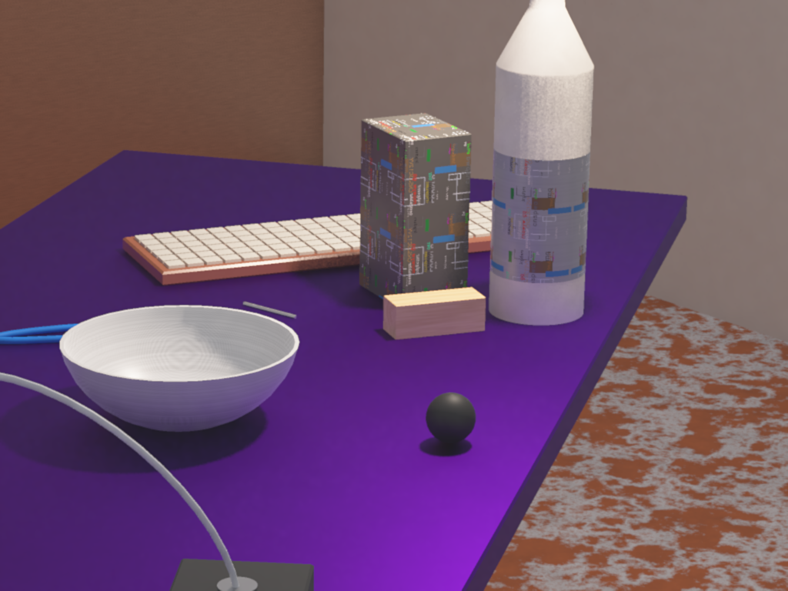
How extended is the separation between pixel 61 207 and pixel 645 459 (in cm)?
194.1

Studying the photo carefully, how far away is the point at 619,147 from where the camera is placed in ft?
17.08

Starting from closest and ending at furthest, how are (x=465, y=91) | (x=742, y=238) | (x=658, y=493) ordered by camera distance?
1. (x=658, y=493)
2. (x=742, y=238)
3. (x=465, y=91)

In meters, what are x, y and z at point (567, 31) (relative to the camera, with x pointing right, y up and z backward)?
(0.154, 0.235, -2.132)

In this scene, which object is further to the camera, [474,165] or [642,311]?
[474,165]

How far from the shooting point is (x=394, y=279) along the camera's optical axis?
222.6 cm

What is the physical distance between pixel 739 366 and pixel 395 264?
264.4 cm

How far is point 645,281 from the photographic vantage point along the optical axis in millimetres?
2368

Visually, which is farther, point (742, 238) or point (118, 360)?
point (742, 238)

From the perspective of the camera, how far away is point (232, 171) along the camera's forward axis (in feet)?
8.86

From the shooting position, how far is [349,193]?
2.62m

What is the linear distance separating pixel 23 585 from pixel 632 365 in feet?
10.58

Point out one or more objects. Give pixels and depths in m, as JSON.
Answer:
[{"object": "box", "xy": [414, 205], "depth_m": 2.194}, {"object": "ball", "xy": [450, 417], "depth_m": 1.874}]

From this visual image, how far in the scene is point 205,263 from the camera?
230.6 cm

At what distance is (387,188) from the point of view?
221.6 centimetres

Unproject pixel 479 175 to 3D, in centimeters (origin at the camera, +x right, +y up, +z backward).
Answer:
(19.8, 28.1, -559.2)

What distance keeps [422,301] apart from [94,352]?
323 mm

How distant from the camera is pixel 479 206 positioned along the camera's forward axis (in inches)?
98.93
